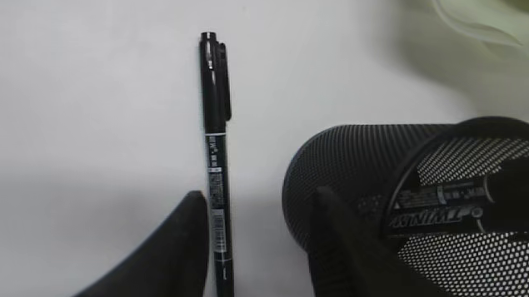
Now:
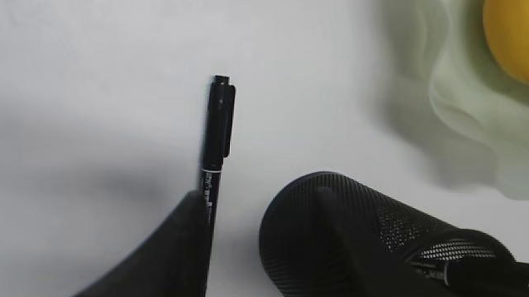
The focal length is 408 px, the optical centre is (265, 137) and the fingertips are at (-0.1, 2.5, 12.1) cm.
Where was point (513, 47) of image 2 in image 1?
out of view
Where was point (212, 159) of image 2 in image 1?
[213, 121]
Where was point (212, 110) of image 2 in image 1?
[204, 68]
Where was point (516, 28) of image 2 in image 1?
out of view
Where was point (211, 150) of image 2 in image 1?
[210, 112]
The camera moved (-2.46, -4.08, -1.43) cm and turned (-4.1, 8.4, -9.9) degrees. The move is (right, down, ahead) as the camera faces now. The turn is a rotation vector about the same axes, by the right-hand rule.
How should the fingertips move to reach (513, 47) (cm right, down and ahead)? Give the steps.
In image 1: out of view, so can't triangulate
Depth by eye ~ 24.0 cm
Right of the camera ~ 14.4 cm
Down from the camera ~ -5.3 cm
From the fingertips = (right, down, depth) - fingertips = (14.4, -5.3, 24.0) - (-0.1, 2.5, 12.1) = (14.5, -7.8, 11.9) cm
Between the fingers? no
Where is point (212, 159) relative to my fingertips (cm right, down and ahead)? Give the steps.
In image 1: (213, 121)
Lens distortion: small
Corrected for the turn = (213, 121) rotated by (4.1, -8.4, 9.9) degrees = (157, 76)
Shift in y = 76 - 159 = -83 px
Pixels from centre = 76 - 137 = -61 px
Depth = (focal length * move down - pixels from centre * move ahead) / shift = (408 * (-4.08) - (-61) * (-1.43)) / (-83) = (-1664.64 - 87.23) / (-83) = -1751.87 / (-83) = 21.1 cm
Right of the camera = (x - centre x) * depth / focal length = (212 - 265) * 21.1 / 408 = -2.7 cm
Down from the camera = (y - centre y) * depth / focal length = (159 - 137) * 21.1 / 408 = 1.1 cm
From the fingertips = (right, down, depth) - fingertips = (-2.7, 1.1, 21.1) - (-0.1, 2.5, 12.1) = (-2.6, -1.4, 9.0) cm
Between the fingers? no
